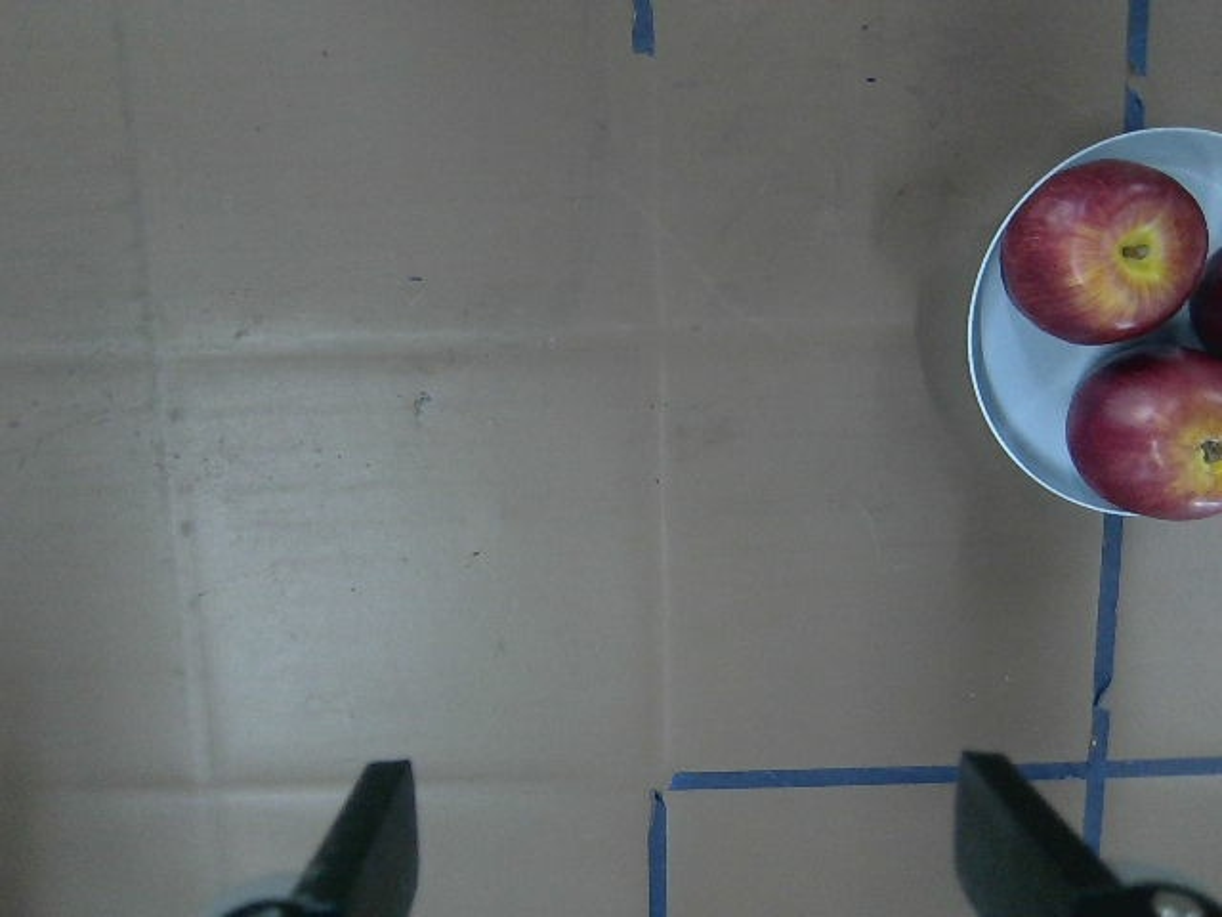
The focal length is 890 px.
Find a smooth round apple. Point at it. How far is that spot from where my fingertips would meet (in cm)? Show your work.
Where the fingertips would meet: at (680, 780), depth ≈ 16.0 cm
Smooth round apple: at (1104, 247), depth ≈ 36.4 cm
Ahead = object depth − fingertip depth = 36.4 − 16.0 = 20.4 cm
Right of the fingertips ≈ 19.0 cm
Down from the fingertips ≈ -14.6 cm
Total distance = √(ahead² + right² + down²) = √(20.4² + 19.0² + (-14.6)²) = 31.5 cm
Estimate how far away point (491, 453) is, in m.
0.449
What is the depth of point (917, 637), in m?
0.464
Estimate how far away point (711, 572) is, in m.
0.459
